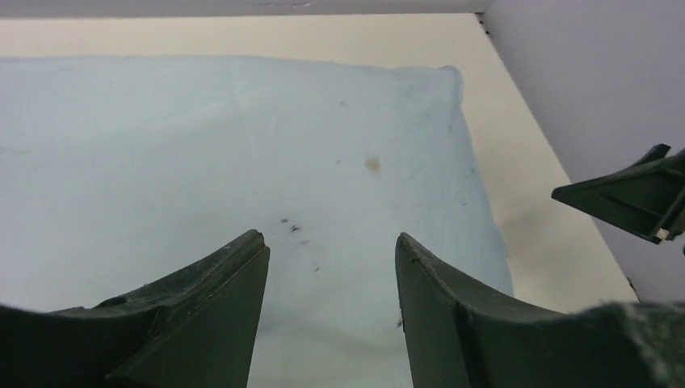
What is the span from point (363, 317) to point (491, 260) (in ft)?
0.788

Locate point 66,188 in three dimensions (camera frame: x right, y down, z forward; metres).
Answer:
(-0.281, -0.010, 0.354)

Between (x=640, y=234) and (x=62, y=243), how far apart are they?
1.807ft

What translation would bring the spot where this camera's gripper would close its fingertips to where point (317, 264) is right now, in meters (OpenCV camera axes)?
(-0.023, 0.065, 0.283)

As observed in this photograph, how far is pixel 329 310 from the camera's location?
0.418 m

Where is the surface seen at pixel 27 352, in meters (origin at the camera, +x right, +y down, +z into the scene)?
(-0.038, 0.018, 0.042)

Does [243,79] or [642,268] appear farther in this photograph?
[642,268]

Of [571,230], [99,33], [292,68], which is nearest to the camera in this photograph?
[99,33]

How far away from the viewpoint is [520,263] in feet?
1.854

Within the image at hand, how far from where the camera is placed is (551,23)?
0.700 metres

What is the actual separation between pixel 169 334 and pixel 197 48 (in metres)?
0.496

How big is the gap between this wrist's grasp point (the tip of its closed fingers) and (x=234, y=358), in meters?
0.060

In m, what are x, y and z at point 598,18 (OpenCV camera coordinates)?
(0.473, -0.331, 0.634)

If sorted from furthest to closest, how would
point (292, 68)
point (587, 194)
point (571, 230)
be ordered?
point (571, 230), point (292, 68), point (587, 194)

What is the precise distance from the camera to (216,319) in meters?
0.091

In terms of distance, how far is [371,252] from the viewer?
467 millimetres

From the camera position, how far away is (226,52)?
1.606 ft

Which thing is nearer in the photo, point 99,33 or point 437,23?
point 99,33

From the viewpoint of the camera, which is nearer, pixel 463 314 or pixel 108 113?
pixel 463 314

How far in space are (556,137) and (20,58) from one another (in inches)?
35.32

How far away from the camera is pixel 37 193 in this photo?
344 millimetres

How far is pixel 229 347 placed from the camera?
0.331 feet

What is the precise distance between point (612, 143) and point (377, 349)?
1.994 feet

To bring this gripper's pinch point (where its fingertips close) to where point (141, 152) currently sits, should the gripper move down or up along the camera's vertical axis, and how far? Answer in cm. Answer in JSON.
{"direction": "up", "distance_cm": 6.9}

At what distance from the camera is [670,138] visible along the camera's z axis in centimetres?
59.2

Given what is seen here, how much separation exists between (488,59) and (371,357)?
2.128ft

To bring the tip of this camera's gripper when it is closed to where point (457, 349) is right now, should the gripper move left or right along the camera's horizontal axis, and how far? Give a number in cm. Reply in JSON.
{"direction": "right", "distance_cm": 2.7}
